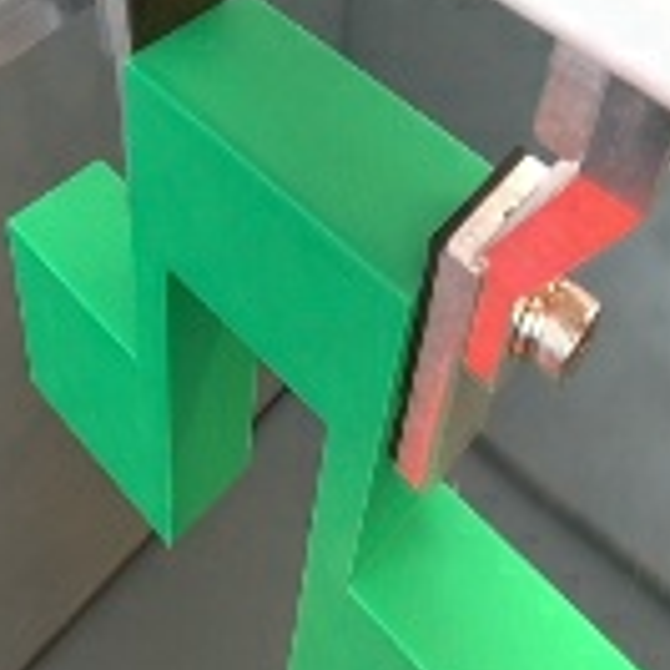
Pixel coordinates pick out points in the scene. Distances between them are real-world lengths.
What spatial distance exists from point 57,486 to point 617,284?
331 millimetres

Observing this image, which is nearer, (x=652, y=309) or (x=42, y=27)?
(x=652, y=309)

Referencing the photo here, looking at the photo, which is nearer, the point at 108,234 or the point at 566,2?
the point at 566,2

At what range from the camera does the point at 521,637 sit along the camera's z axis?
160 mm

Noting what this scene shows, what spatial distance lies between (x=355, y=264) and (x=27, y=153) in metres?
0.343

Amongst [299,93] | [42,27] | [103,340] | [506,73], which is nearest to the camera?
[299,93]

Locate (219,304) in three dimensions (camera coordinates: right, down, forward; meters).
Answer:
(-0.022, -0.004, 0.152)

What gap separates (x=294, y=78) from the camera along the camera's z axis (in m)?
0.149

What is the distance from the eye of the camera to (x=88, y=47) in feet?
1.455

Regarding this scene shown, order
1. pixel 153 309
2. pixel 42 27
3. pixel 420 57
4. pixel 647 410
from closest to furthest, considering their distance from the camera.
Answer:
pixel 153 309 → pixel 647 410 → pixel 420 57 → pixel 42 27

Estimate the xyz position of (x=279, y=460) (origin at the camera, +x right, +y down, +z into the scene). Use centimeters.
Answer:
(-3.5, 6.0, 49.4)

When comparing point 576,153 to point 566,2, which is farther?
point 576,153

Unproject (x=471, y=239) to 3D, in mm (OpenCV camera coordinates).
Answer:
(18, -10, 114)

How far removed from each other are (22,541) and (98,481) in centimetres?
4.9

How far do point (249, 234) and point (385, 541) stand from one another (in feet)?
0.197

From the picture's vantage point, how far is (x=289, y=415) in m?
0.515

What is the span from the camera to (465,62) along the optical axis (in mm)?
529

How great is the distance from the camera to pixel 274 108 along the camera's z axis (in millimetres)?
143

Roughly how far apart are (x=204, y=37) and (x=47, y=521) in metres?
0.308

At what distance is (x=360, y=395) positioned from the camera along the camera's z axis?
5.22 inches

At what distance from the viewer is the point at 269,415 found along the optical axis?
1.683ft

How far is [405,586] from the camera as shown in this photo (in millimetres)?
161
